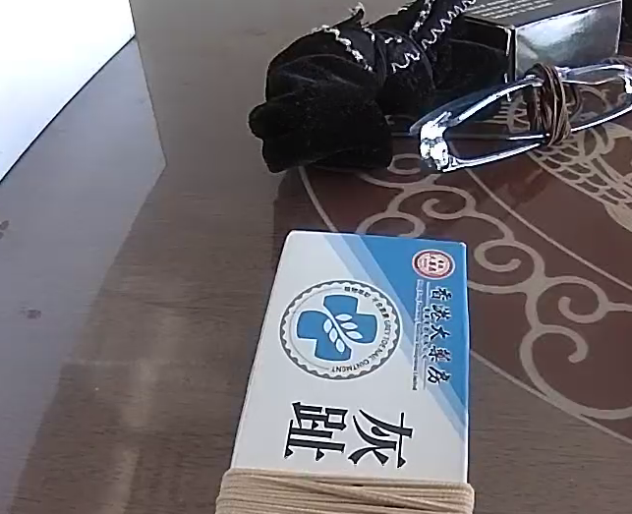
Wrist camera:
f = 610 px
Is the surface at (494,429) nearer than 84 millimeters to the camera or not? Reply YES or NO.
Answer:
NO
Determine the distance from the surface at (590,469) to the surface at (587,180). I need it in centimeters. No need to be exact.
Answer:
11 centimeters
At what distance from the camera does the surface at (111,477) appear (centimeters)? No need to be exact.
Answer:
13 centimeters
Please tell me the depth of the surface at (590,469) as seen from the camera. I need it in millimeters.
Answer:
116 millimeters
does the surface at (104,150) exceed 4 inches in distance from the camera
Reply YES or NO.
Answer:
YES
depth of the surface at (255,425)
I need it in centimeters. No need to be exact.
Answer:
10 centimeters
